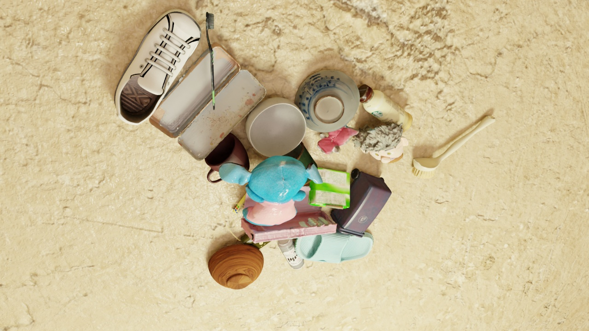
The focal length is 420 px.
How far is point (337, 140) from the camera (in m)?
0.997
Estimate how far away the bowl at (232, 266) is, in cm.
109.8
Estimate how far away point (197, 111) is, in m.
0.849
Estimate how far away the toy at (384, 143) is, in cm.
104.8
